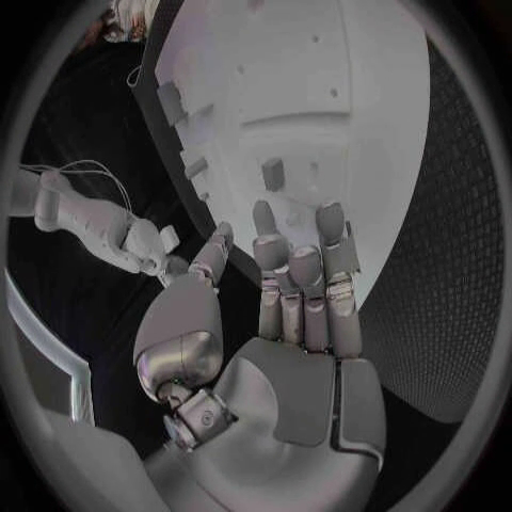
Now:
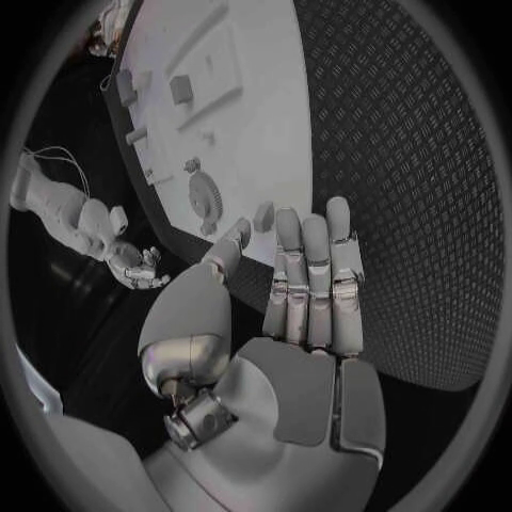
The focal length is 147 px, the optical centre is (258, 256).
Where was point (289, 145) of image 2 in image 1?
[366, 264]
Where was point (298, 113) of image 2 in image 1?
[381, 253]
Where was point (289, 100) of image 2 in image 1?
[379, 243]
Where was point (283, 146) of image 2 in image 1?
[361, 262]
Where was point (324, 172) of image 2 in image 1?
[383, 286]
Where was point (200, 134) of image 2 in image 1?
[287, 218]
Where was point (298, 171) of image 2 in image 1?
[366, 279]
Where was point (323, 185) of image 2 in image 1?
[380, 291]
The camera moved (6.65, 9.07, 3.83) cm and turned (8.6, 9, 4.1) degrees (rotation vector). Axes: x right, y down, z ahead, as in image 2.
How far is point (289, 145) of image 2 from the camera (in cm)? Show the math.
In image 1: (366, 264)
Lens distortion: too large to triangulate
Estimated depth ≈ 10.3 cm
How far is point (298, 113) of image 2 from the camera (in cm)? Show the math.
In image 1: (381, 253)
Lens distortion: too large to triangulate
Estimated depth ≈ 8.5 cm
